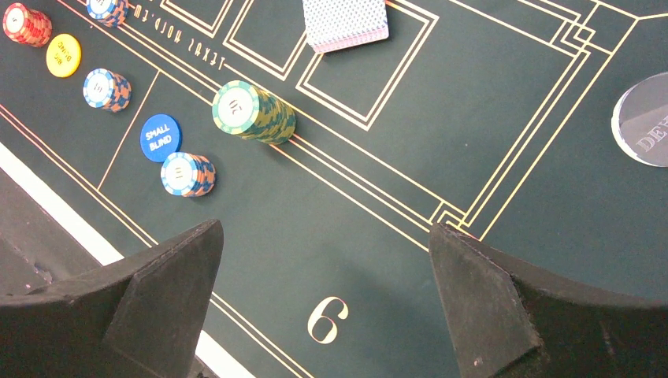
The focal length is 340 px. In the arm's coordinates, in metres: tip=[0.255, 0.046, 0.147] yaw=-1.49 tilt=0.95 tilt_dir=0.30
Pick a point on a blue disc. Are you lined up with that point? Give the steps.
Blue disc: at (161, 130)
Going straight down, the gripper lands at: (376, 217)
Offset right in the picture ≈ -0.218 m
Offset up in the picture ≈ 0.086 m
Picture right, in the arm's axes = (cos(yaw), sin(yaw)) = (cos(-1.49), sin(-1.49)) = (0.081, -0.997)
Picture up, in the arm's axes = (-sin(yaw), cos(yaw)) = (0.997, 0.081)
Move = offset right × picture right + offset up × picture up = -0.218 × (0.081, -0.997) + 0.086 × (0.997, 0.081) = (0.068, 0.224) m
New position = tip + move = (0.255, 0.046) + (0.068, 0.224) = (0.323, 0.270) m
Length of the move = √(0.068² + 0.224²) = 0.234 m
Lined up (within 0.02 m)? 0.234 ≥ 0.02, so no
